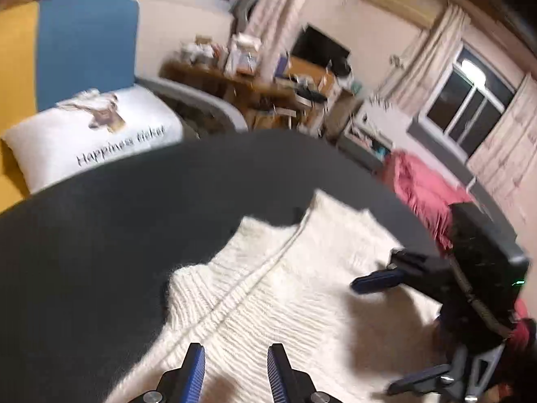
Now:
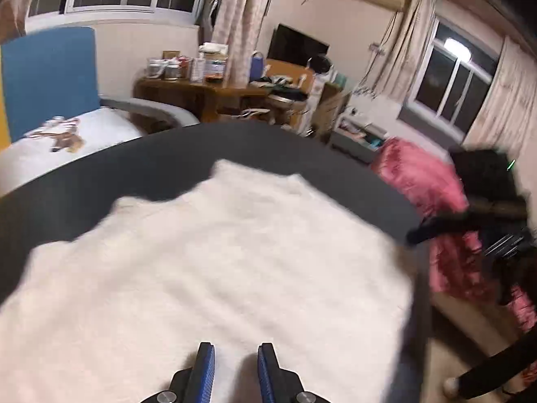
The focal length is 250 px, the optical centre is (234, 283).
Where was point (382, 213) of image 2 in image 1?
[414, 245]
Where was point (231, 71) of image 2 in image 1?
[259, 66]
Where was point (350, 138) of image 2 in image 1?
[358, 144]
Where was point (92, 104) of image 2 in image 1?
[127, 80]
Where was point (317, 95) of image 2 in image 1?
[333, 99]
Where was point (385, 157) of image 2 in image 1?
[397, 174]
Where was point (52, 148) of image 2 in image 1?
[89, 124]
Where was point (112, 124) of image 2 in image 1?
[152, 107]
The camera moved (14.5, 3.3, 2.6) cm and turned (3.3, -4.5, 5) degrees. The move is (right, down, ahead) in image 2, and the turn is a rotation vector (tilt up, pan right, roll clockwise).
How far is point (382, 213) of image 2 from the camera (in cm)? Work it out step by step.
Match in image 1: (414, 245)
Lens distortion: too large to triangulate
Depth ≈ 37.7 cm
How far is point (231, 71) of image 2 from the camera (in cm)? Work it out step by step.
Match in image 1: (259, 66)
Lens distortion: too large to triangulate
Depth ≈ 112.4 cm
